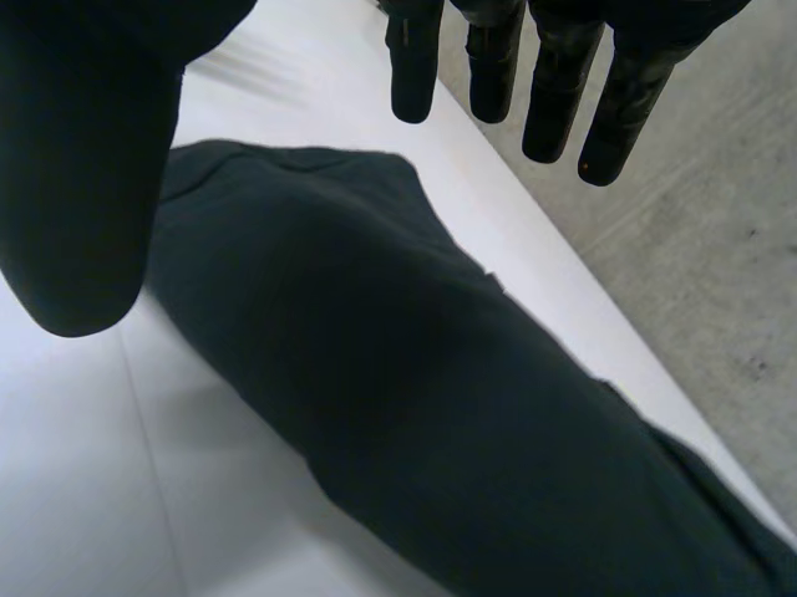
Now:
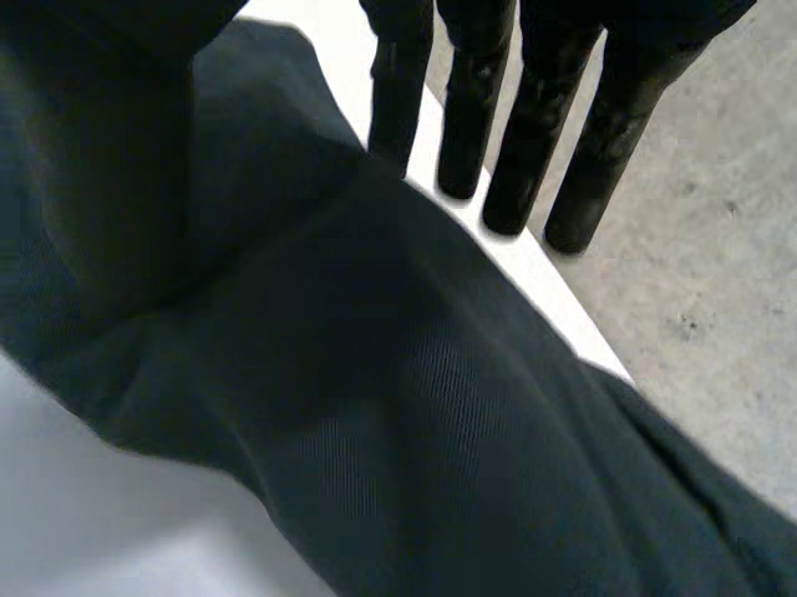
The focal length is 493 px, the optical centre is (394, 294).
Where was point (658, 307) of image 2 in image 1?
[725, 348]
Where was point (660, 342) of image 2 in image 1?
[729, 382]
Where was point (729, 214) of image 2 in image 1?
[792, 257]
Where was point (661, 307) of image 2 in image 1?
[729, 349]
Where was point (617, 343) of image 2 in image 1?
[685, 382]
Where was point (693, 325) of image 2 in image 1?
[762, 365]
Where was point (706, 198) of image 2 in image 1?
[768, 242]
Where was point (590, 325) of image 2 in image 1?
[657, 365]
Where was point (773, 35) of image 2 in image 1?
out of view
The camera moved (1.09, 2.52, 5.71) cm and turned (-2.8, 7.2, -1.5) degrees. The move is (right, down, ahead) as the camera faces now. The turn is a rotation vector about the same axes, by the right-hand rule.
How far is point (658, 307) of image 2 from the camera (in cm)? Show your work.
Same point in image 1: (725, 348)
Lens distortion: small
Corrected for the turn = (725, 348) rotated by (2.8, -7.2, 1.5) degrees = (639, 328)
Disparity in y = 328 - 307 = 21 px
Pixels from centre = 328 - 294 = 34 px
Depth = (focal length * move down - pixels from centre * move ahead) / disparity = (493 * 2.52 - 34 * 5.71) / 21 = (1242.36 - 194.14) / 21 = 1048.22 / 21 = 49.9 cm
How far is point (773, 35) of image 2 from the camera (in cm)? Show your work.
Same point in image 1: out of view, so can't triangulate
Depth by eye ~ 43.9 cm
